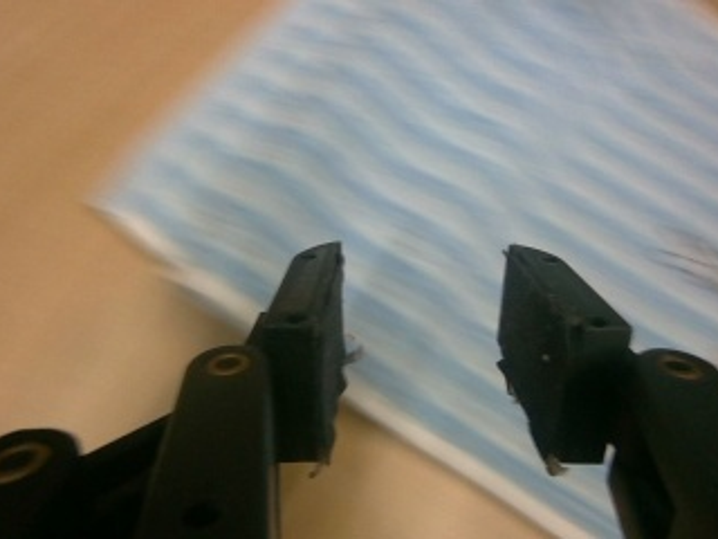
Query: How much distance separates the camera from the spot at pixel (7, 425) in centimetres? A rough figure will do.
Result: 18 cm
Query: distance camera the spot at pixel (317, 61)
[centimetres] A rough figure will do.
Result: 23 cm
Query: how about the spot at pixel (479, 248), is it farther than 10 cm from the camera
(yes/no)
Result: yes
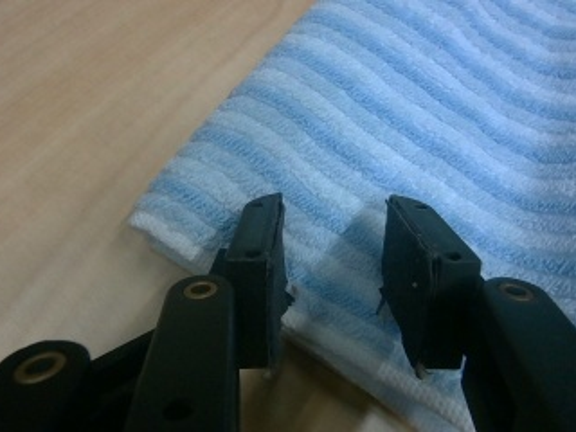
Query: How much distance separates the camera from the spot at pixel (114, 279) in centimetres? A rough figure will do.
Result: 11 cm
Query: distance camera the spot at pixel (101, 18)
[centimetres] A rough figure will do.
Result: 14 cm
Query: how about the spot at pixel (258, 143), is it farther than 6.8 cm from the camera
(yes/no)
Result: yes
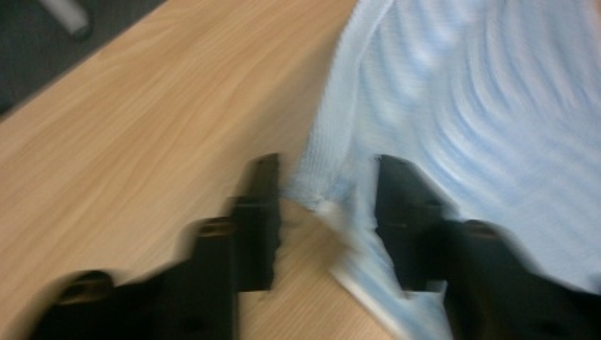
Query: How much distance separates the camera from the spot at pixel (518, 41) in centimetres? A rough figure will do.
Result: 27 cm
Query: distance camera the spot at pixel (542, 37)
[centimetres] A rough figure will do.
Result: 27 cm
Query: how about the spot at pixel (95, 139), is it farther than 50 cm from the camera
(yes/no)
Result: no
